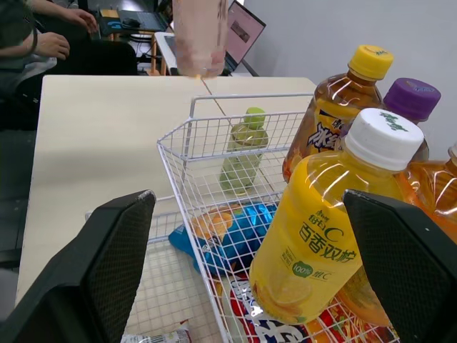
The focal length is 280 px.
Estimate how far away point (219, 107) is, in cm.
69.9
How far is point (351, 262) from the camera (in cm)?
16.1
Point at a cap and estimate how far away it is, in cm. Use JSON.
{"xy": [383, 138], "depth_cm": 12.7}
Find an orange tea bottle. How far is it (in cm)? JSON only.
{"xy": [341, 96], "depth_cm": 25.6}
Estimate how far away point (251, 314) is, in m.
0.270
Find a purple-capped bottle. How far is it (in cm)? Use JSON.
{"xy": [411, 98], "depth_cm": 19.3}
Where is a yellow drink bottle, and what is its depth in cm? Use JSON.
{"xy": [308, 255], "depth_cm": 16.5}
